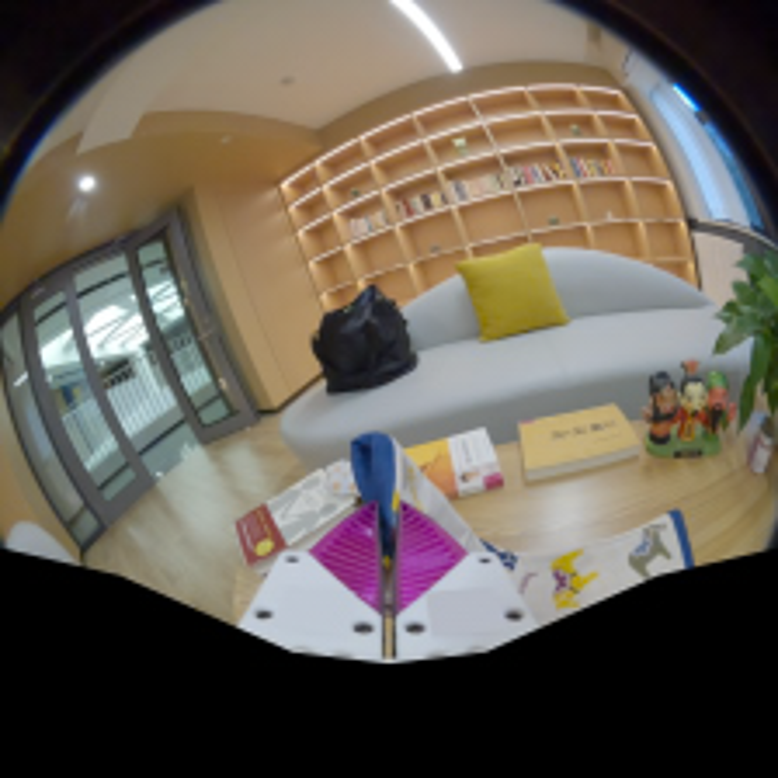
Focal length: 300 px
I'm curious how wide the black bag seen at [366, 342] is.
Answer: 32.7 cm.
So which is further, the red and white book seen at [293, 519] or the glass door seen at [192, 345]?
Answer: The glass door.
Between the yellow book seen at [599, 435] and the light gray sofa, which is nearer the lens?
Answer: The yellow book.
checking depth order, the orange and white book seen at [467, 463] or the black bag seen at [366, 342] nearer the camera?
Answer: The orange and white book.
